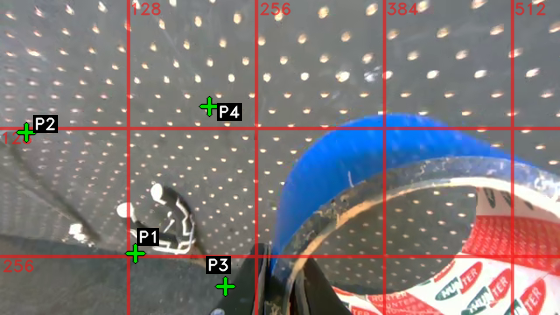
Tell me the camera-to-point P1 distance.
Looks like 0.440 m.
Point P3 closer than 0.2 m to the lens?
no
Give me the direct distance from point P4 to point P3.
About 0.270 m apart.
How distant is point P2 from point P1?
Around 0.232 m, point to point.
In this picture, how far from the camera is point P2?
The camera is 0.289 m from point P2.
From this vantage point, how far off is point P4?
Its depth is about 0.225 m.
